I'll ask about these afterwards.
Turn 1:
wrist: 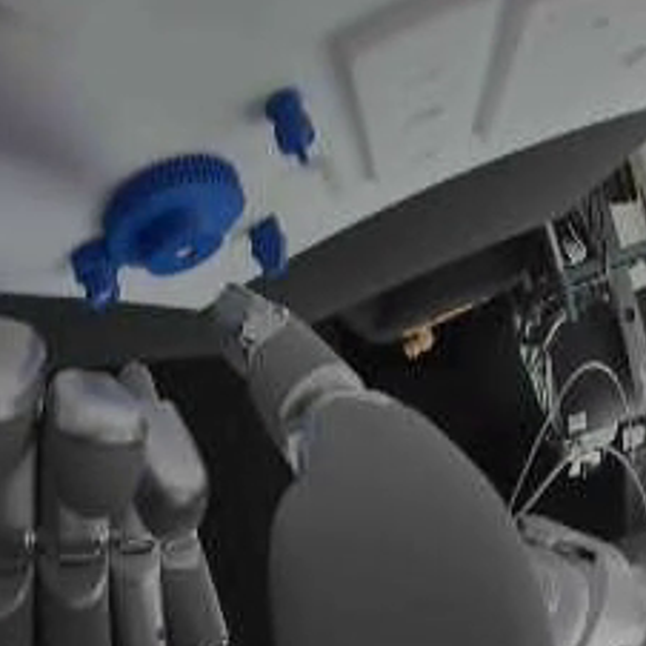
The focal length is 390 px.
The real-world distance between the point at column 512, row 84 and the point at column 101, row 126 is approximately 17 centimeters.
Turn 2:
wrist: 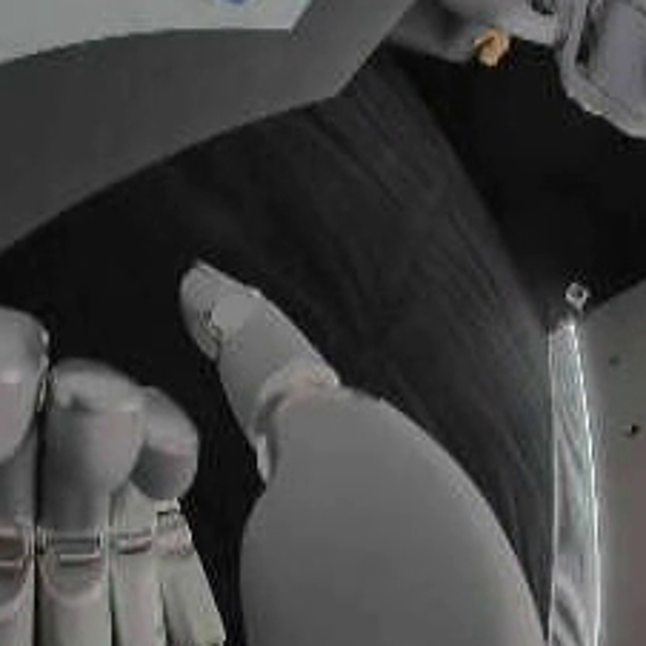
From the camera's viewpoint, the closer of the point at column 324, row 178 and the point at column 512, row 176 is the point at column 324, row 178.
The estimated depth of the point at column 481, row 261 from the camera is 228 centimeters.
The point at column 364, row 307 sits 126 centimeters from the camera.
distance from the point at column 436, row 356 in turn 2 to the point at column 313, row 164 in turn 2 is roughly 71 centimeters
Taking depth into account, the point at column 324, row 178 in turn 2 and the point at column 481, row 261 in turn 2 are 129 centimeters apart.
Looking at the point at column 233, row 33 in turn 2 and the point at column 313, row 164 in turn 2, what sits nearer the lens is the point at column 233, row 33 in turn 2.
